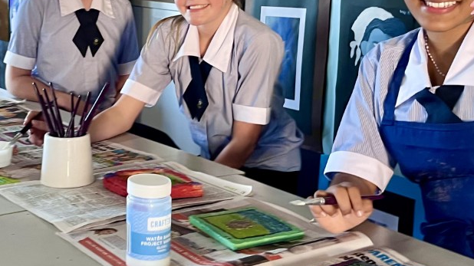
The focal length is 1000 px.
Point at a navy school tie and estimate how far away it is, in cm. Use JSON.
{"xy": [197, 88], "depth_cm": 225.1}
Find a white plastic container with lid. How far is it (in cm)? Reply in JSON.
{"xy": [149, 221], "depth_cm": 140.6}
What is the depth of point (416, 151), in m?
1.76
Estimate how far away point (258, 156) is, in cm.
224.5
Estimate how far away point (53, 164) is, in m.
1.80
